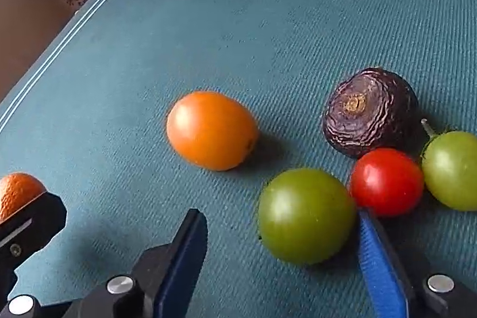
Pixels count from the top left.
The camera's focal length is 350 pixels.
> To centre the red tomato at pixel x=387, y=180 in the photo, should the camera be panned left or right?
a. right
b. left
a
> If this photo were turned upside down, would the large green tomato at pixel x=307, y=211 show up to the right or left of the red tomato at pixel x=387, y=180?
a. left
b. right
b
